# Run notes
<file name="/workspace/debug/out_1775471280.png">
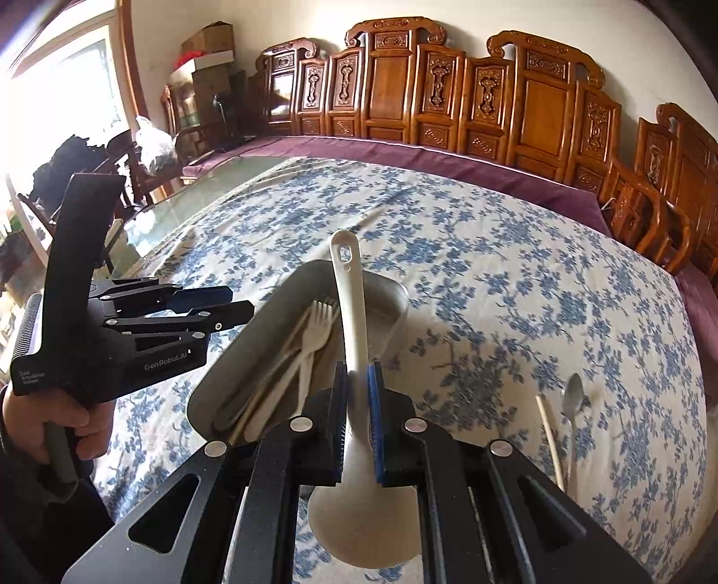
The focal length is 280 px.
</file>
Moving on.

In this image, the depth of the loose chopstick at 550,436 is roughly 186 millimeters.
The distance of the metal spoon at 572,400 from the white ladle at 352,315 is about 252 millimeters.
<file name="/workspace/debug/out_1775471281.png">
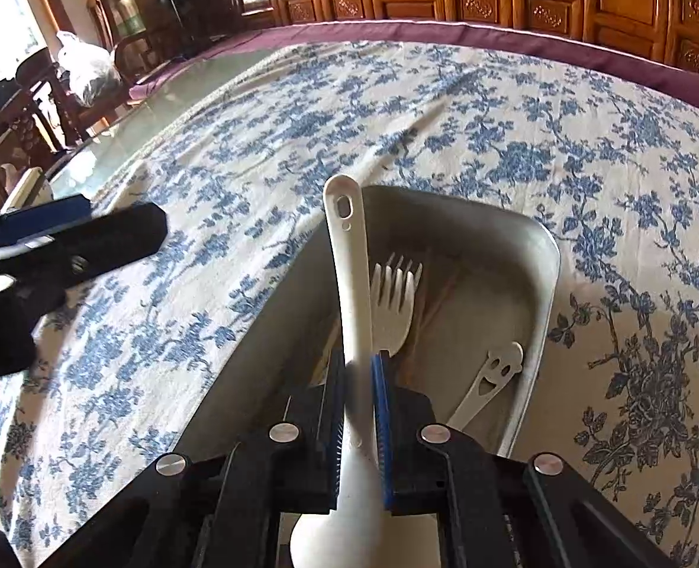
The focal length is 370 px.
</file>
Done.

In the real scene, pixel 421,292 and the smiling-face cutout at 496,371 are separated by 64 millimeters, point to point.
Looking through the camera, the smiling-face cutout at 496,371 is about 173 millimeters away.
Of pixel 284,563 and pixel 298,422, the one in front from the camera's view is pixel 298,422.
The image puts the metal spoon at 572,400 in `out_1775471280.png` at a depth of 205 millimeters.
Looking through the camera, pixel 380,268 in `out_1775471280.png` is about 353 millimeters away.
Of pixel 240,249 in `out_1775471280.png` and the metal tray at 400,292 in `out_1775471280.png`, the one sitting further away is pixel 240,249 in `out_1775471280.png`.
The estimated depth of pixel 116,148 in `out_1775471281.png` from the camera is 492 millimeters.
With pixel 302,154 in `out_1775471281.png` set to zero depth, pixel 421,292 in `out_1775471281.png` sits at -121 millimeters.
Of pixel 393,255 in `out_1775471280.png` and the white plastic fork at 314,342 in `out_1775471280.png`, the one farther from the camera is pixel 393,255 in `out_1775471280.png`.
